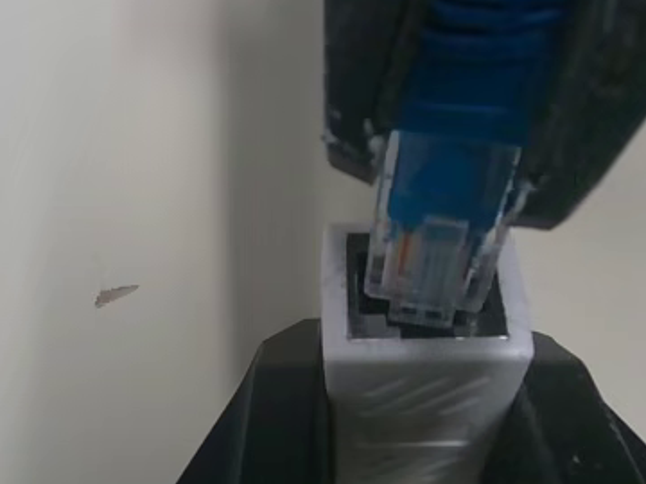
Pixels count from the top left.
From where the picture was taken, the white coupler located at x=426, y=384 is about 0.072 metres away.
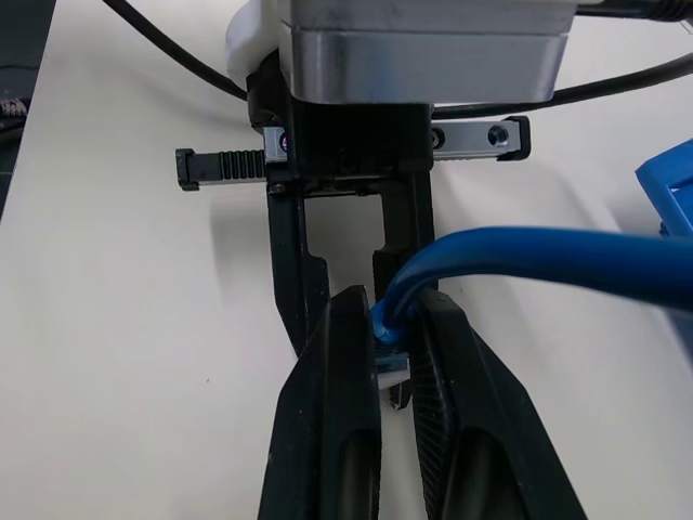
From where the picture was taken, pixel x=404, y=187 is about 0.124 metres away.
